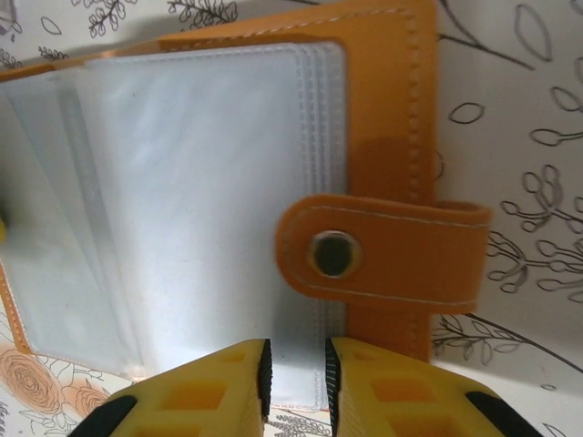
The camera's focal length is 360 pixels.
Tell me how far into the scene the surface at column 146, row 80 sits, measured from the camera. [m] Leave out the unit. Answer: 0.083
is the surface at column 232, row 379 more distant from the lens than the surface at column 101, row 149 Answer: No.
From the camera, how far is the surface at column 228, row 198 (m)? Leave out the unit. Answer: 0.087
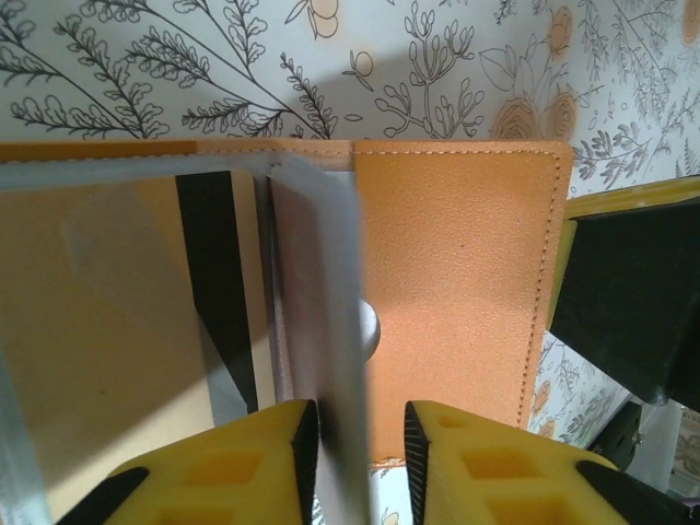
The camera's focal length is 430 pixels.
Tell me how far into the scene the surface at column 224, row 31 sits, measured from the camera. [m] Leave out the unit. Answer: 0.100
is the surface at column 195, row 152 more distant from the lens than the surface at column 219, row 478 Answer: Yes.
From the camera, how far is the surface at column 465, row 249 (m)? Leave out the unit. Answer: 0.116
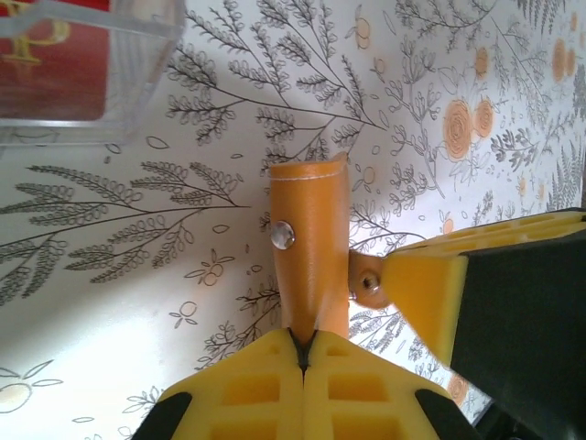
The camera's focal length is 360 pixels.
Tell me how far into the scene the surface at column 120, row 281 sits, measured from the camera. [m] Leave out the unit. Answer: 0.111
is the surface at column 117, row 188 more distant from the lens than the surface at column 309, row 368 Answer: Yes.
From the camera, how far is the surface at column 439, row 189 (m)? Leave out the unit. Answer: 0.230
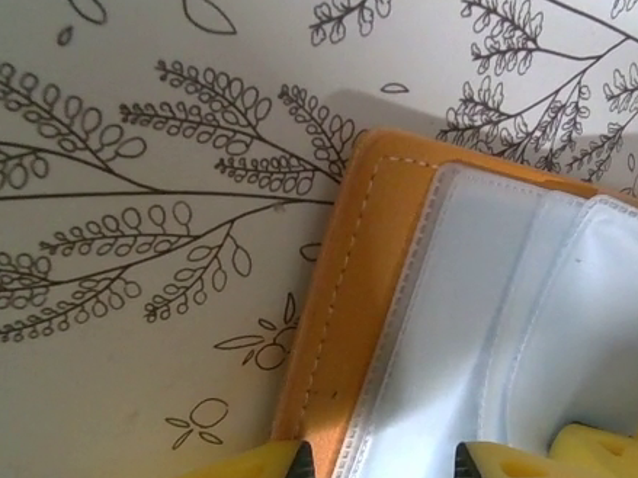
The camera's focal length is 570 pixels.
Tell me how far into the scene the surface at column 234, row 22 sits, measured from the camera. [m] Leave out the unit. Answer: 0.071
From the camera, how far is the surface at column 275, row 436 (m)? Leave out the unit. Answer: 0.093
